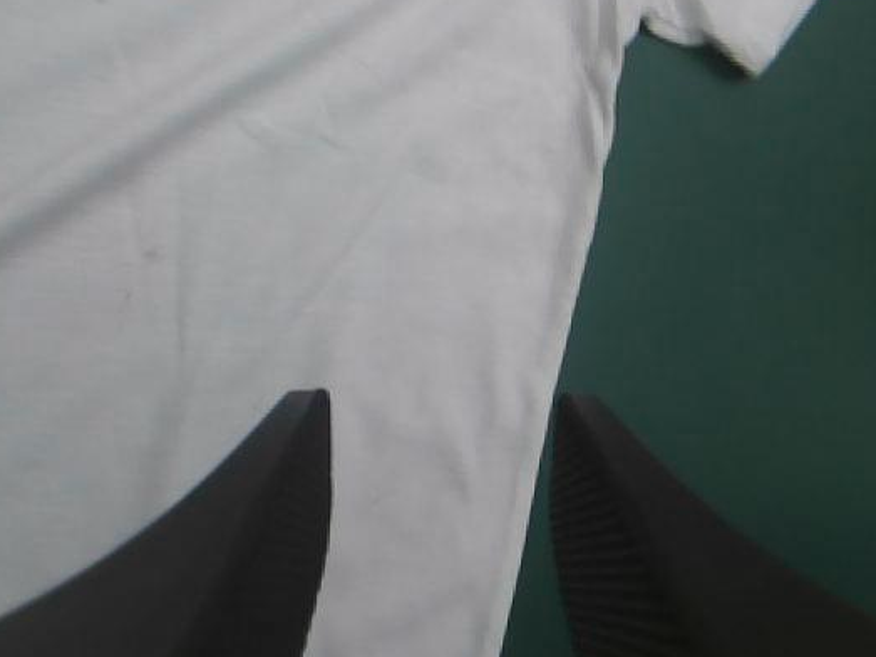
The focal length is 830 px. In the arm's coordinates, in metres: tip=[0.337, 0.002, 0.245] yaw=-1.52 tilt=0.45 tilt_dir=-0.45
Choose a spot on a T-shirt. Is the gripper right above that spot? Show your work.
T-shirt: pixel (258, 134)
Where the gripper would land: (327, 337)
Offset right in the picture: about -0.025 m
Offset up in the picture: about 0.070 m
Picture right, in the arm's axes = (cos(yaw), sin(yaw)) = (cos(-1.52), sin(-1.52)) = (0.051, -0.999)
Picture up, in the arm's axes = (-sin(yaw), cos(yaw)) = (0.999, 0.051)
Move = offset right * picture right + offset up * picture up = -0.025 * (0.051, -0.999) + 0.070 * (0.999, 0.051) = (0.069, 0.029) m
Target = tip + move = (0.337, 0.002) + (0.069, 0.029) = (0.406, 0.031) m
Length of the move = sqrt(0.069^2 + 0.029^2) = 0.075 m
Lined up (within 0.02 m)? 0.075 >= 0.02, so no
